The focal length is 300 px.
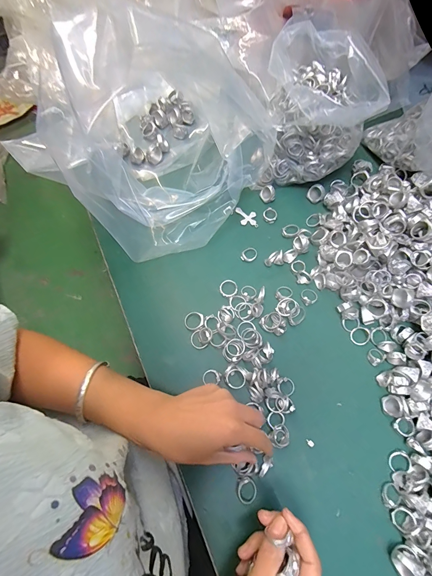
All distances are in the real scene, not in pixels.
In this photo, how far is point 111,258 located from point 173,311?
0.390 ft

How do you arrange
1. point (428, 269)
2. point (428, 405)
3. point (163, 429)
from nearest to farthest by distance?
point (163, 429) < point (428, 405) < point (428, 269)

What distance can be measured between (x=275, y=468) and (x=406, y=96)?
26.17 inches

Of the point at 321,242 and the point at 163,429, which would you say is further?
the point at 321,242

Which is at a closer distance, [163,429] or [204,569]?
[163,429]

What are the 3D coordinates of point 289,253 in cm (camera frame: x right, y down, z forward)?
(10.6, -5.0, 42.6)

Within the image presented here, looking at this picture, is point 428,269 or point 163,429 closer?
point 163,429

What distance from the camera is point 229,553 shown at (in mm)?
305

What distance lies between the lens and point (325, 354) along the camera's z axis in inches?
15.16

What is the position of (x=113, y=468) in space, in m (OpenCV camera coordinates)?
(-0.071, 0.126, 0.207)

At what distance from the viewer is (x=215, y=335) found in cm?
38.9

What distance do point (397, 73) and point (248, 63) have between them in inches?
11.73

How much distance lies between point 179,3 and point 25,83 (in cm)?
31.1

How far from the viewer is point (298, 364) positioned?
1.251 feet

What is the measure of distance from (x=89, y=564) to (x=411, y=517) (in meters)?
0.323

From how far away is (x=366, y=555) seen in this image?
30.2cm

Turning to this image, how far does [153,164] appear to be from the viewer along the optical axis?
19.56 inches

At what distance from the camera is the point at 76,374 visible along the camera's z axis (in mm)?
307

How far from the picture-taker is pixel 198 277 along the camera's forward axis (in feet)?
1.363

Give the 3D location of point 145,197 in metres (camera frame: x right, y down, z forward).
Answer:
(-0.106, -0.137, 0.446)

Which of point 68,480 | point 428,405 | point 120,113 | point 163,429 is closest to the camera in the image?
point 68,480

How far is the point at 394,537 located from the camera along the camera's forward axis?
0.306 meters

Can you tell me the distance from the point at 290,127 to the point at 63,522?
0.455 meters
